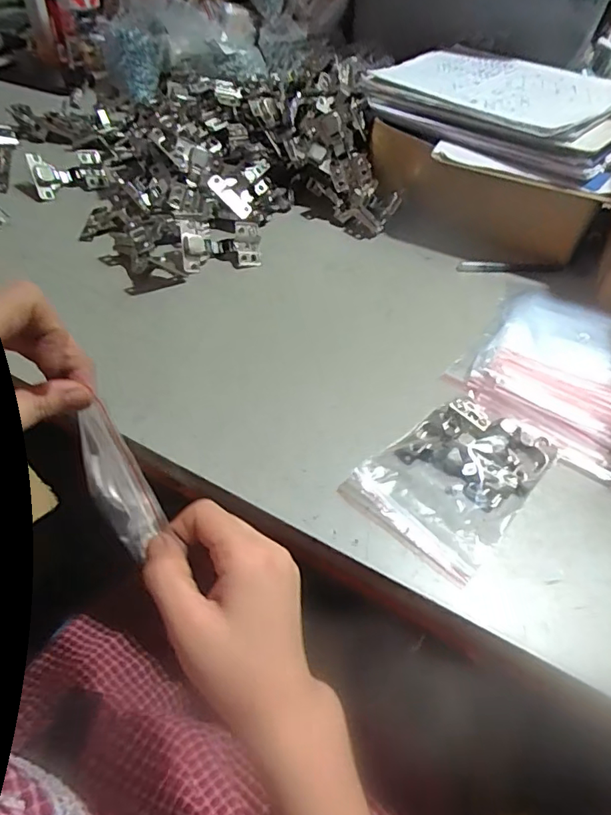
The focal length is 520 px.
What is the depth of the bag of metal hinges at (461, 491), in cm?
43.1
